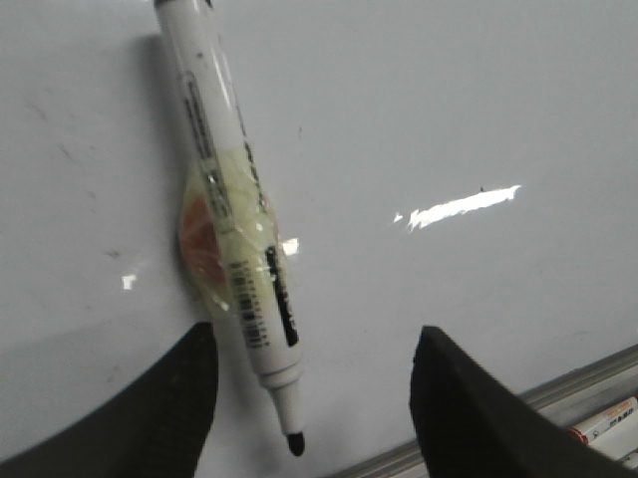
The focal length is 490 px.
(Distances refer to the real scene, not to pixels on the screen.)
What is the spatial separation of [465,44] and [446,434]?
0.165 meters

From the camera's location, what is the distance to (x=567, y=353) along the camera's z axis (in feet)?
0.719

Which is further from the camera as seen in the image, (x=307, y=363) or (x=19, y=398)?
(x=307, y=363)

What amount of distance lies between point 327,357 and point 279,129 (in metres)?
0.081

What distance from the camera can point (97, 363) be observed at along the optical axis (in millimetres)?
141

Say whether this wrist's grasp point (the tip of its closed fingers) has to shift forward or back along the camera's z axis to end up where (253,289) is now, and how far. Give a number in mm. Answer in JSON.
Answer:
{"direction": "forward", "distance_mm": 23}

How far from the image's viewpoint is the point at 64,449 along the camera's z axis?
0.064 metres

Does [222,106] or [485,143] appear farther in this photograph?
[485,143]

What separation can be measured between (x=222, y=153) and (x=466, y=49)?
123 mm

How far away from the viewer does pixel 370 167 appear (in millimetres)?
183

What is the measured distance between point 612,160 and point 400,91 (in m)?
0.124

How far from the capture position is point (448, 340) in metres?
0.106

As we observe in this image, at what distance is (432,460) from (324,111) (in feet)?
0.388

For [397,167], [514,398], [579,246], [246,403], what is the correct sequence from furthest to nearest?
[579,246] → [397,167] → [246,403] → [514,398]

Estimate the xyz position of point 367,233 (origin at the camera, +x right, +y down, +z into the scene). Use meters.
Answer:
(0.018, 0.005, 0.181)

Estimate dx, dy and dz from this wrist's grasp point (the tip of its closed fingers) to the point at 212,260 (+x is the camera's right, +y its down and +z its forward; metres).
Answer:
(-0.032, -0.021, 0.031)

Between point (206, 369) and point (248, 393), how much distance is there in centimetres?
6.9

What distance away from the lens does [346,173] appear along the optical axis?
0.586 feet

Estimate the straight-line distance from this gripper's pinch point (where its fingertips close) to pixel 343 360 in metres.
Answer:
0.061

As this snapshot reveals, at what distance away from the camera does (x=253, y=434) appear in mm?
160

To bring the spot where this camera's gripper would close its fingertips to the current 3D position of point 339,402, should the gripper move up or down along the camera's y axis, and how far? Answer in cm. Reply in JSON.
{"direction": "down", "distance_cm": 3.1}

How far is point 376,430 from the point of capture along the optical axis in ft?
0.584

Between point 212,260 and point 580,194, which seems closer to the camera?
point 212,260

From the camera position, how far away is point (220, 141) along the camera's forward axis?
13.8cm

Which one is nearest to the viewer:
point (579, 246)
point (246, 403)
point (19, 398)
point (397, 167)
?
point (19, 398)

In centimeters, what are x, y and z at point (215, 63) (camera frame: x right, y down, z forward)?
(-2.9, -4.4, 13.9)

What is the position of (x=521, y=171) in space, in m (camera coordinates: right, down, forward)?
(0.088, -0.021, 0.215)
